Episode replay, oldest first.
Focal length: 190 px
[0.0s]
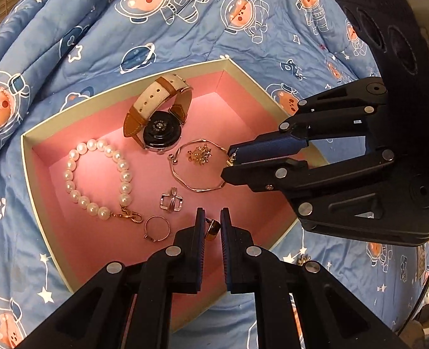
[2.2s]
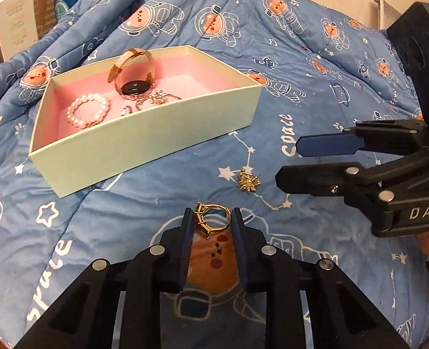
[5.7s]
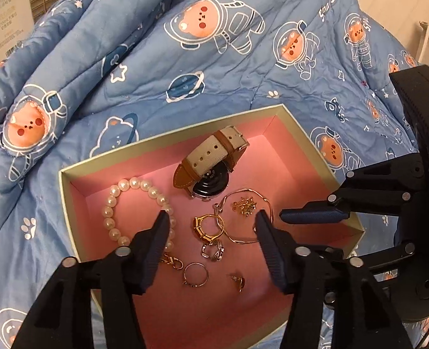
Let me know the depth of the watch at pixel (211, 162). About 120 mm.
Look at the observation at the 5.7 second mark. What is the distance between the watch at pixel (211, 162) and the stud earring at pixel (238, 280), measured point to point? Close to 98 mm.
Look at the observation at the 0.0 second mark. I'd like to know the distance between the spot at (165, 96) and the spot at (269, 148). About 78 mm.
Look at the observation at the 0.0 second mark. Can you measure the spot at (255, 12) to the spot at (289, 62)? Around 115 mm.
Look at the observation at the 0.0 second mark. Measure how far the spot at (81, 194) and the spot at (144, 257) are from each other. Straight line: 67 mm.
